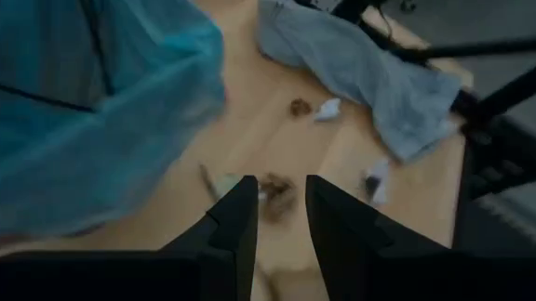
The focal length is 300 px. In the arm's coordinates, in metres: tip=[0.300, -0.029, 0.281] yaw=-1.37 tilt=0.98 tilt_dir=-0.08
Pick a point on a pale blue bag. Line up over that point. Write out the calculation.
Pale blue bag: pixel (69, 147)
Spot straight below the gripper: (169, 284)
Offset right in the image ≈ -0.089 m
Offset up in the image ≈ 0.036 m
Image right, in the arm's axes = (cos(yaw), sin(yaw)) = (cos(-1.37), sin(-1.37)) = (0.199, -0.980)
Image up, in the arm's axes = (-sin(yaw), cos(yaw)) = (0.980, 0.199)
Move = offset right * image right + offset up * image up = -0.089 * (0.199, -0.980) + 0.036 * (0.980, 0.199) = (0.018, 0.094) m
Target = tip + move = (0.300, -0.029) + (0.018, 0.094) = (0.318, 0.065) m
Length of the move = sqrt(0.018^2 + 0.094^2) = 0.096 m
Lined up already (within 0.02 m)? 0.096 >= 0.02, so no
